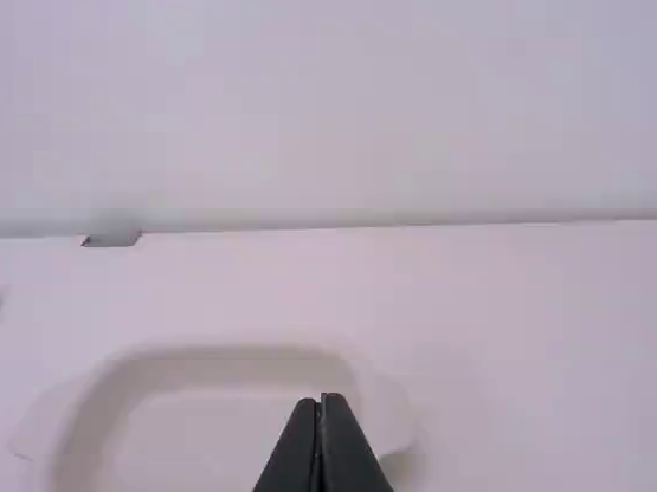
> Can you tell how far the point at <45, 355> is from the camera?
385mm
> Of the point at <504, 291> and the point at <91, 235>, is the latter farther from the camera? Yes or no?
yes
> From where the camera is, is the point at <197, 396> the more distant one compared to the point at <334, 330>? Yes or no?
no
> For this image, determine the depth of the point at <654, 298>.
456mm
> what is distance of the point at <11, 123> to the camera
526mm
